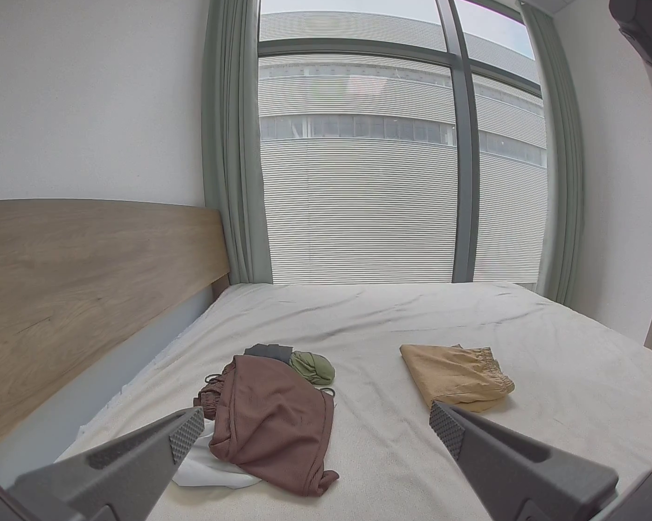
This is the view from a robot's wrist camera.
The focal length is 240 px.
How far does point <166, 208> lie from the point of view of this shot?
0.83 m
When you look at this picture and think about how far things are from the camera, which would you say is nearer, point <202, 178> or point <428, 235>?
Point <202, 178>
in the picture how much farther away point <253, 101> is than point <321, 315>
0.28 m
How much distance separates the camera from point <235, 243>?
1.40 m
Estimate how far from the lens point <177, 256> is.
0.87 m
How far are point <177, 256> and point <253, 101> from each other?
1.01 m
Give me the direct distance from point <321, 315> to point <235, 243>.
0.75 m
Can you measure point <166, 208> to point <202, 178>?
0.55 m
